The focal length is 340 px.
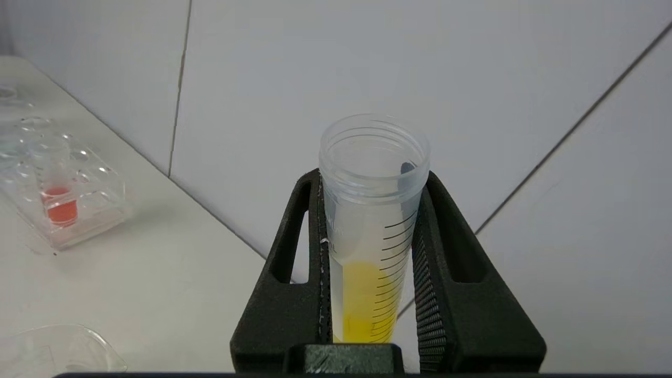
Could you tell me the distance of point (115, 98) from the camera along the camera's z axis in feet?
1.725

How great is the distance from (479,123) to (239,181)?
0.313m

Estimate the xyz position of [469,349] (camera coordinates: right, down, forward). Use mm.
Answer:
(25, 30, 66)

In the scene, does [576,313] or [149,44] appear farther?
[149,44]

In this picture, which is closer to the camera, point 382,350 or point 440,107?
point 382,350

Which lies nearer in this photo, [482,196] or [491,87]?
[491,87]

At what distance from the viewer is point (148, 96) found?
0.486 meters

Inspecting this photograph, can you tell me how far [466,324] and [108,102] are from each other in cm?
63.4

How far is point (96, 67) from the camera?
51.9cm

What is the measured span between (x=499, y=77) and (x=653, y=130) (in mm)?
110

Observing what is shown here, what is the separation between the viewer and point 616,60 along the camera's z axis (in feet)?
0.766

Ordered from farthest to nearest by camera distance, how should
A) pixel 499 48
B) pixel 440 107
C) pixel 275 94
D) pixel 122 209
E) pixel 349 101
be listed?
1. pixel 122 209
2. pixel 275 94
3. pixel 349 101
4. pixel 440 107
5. pixel 499 48

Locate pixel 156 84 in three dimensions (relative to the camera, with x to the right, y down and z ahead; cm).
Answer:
(-25.2, -15.0, 46.9)

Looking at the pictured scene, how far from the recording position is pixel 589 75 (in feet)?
0.799

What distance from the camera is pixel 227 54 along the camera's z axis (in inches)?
15.44

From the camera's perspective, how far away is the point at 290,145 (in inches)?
15.74

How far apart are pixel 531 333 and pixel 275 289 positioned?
0.056 meters

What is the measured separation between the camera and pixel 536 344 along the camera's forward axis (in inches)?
2.63

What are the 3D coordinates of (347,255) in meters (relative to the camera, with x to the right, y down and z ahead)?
(0.003, 0.021, 0.116)

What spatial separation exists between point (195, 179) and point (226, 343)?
247mm

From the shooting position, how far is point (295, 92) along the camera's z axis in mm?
369

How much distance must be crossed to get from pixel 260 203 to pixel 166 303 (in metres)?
0.162

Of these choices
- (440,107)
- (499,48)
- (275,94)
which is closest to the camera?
(499,48)
